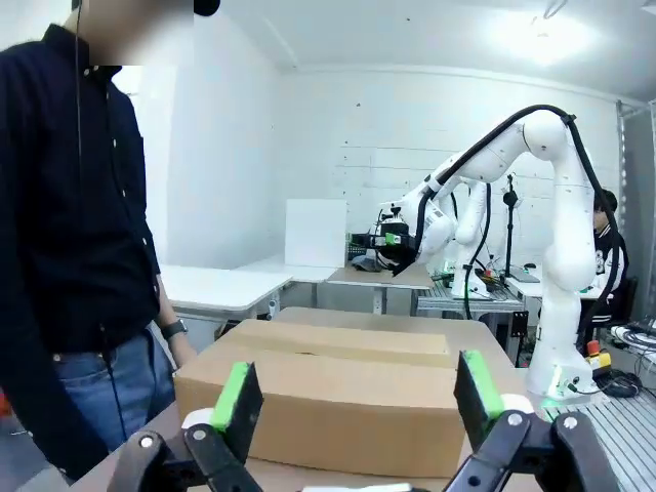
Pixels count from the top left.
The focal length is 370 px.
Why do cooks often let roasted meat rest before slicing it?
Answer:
Resting helps the meat hold on to its juices when it is cut.
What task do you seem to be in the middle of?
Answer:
Handling a cardboard box
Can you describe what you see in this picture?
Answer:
A cardboard box sits on a table in front of my black and green gripper fingers, with a person in a dark shirt on the left and a white robot arm on the right of a white-walled room.
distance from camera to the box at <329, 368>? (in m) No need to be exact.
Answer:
0.5 m.
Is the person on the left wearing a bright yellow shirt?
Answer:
No, the person on the left is wearing a dark shirt.
